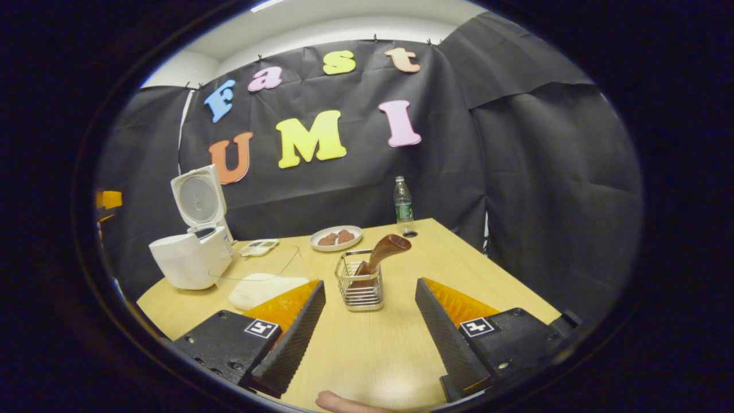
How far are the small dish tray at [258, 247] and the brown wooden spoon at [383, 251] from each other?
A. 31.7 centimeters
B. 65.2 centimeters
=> B.
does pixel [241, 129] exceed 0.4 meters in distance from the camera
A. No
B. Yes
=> B.
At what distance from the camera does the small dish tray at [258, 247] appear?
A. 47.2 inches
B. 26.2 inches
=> B.
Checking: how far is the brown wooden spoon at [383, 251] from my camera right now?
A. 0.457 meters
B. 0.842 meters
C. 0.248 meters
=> C.
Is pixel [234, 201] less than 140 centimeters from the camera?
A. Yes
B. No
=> A.
